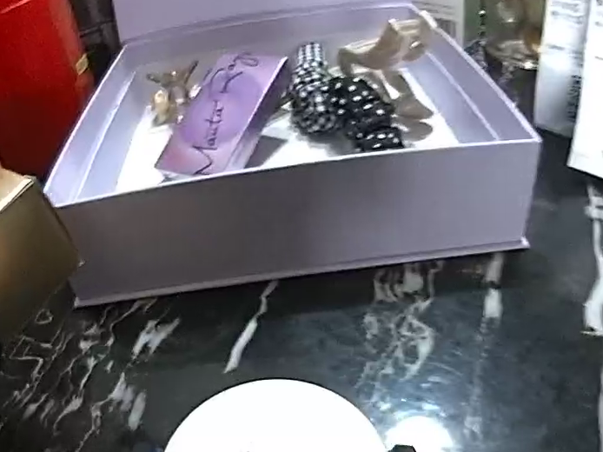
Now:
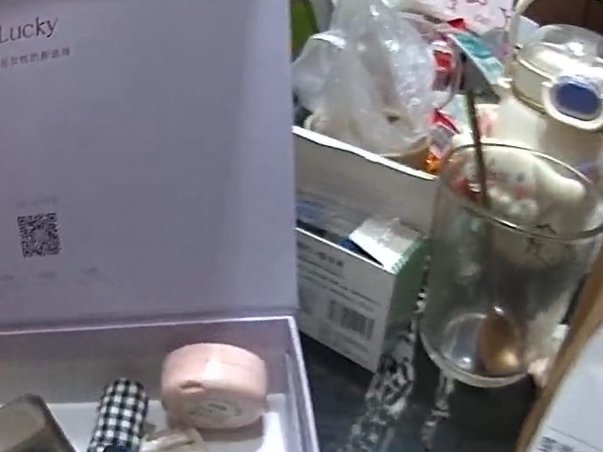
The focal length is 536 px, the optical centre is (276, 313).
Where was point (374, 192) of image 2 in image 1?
out of view
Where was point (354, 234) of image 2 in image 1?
out of view
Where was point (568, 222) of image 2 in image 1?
out of view
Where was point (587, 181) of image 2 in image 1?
out of view
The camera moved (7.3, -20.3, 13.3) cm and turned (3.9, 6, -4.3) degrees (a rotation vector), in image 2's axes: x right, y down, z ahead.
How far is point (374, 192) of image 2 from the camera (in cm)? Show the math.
Same point in image 1: out of view, so can't triangulate
Depth ≈ 25.6 cm
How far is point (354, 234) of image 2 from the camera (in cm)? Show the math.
Same point in image 1: out of view, so can't triangulate
Depth ≈ 25.9 cm
